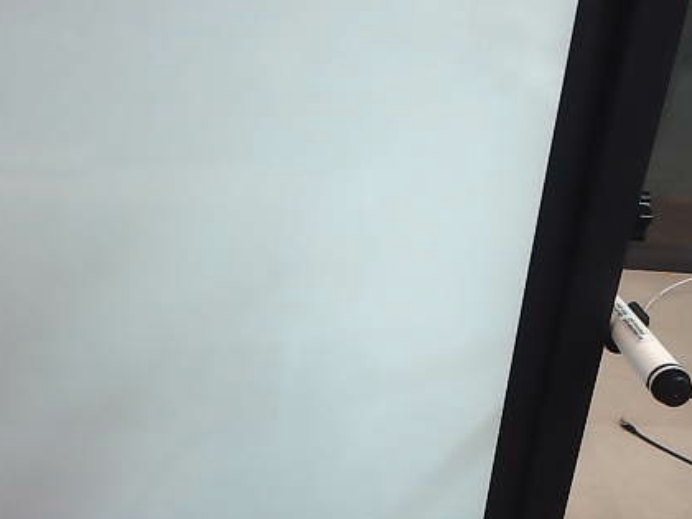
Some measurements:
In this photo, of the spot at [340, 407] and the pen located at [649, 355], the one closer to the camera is the pen located at [649, 355].
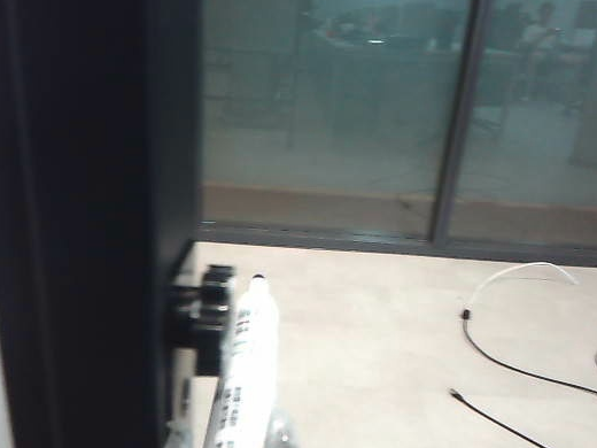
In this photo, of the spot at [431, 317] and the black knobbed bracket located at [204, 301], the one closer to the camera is the black knobbed bracket located at [204, 301].
